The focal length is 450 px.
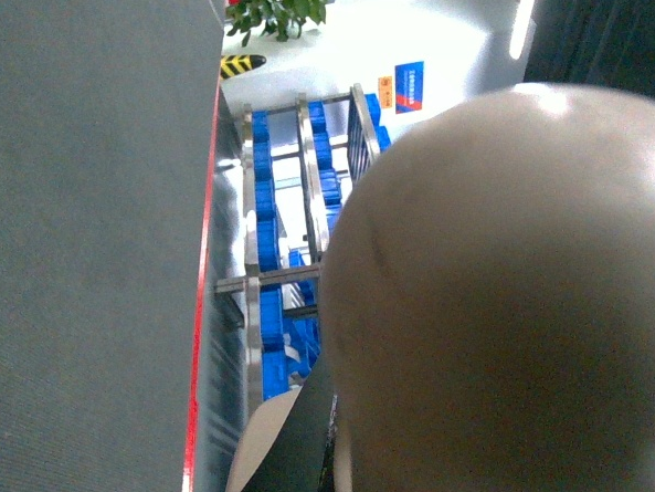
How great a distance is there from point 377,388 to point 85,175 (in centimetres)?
43.0

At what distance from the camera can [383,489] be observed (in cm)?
6.3

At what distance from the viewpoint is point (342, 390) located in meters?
0.066

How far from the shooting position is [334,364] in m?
0.068

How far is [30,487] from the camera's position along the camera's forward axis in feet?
0.909

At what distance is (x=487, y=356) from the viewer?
52 mm

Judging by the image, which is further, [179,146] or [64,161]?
[179,146]

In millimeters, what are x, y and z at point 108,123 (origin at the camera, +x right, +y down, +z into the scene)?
(-234, -132, 480)

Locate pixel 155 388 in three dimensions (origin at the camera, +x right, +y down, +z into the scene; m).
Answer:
(-0.179, 0.148, 0.459)

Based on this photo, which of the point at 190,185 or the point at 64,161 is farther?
the point at 190,185

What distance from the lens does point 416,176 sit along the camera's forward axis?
61 millimetres

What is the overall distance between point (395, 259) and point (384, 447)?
0.086 ft

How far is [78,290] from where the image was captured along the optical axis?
1.199 feet

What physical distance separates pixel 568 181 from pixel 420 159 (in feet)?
0.062

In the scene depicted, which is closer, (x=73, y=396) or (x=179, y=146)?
(x=73, y=396)

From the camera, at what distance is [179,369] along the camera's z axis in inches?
20.81

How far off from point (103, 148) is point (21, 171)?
0.452 ft

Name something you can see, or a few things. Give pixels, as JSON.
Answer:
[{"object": "tray", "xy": [268, 246]}, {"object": "green potted plant", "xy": [276, 4]}, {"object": "yellow-and-black striped post", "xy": [241, 65]}]
